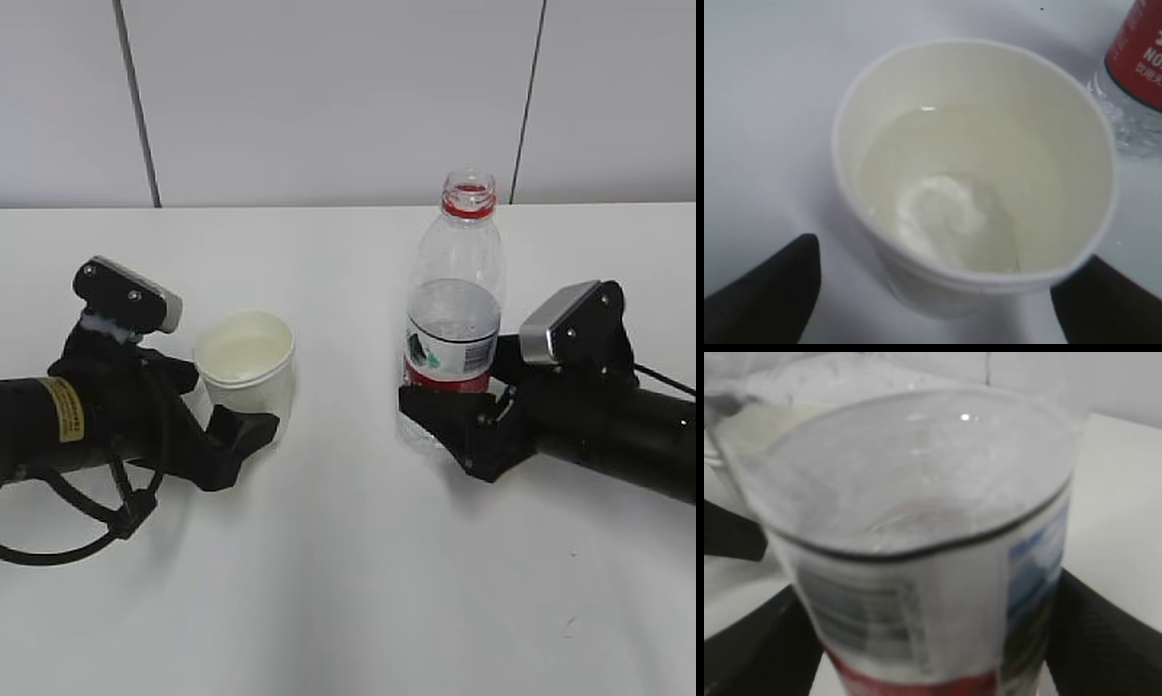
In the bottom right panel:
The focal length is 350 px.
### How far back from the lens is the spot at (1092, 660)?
The spot at (1092, 660) sits about 8 cm away.

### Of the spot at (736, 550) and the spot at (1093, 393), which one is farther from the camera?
It would be the spot at (1093, 393).

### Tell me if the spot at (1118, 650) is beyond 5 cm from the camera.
Yes.

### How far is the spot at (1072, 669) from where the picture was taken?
Roughly 9 cm from the viewpoint.

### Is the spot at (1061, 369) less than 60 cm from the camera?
Yes.

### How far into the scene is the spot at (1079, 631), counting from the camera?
About 9 cm.

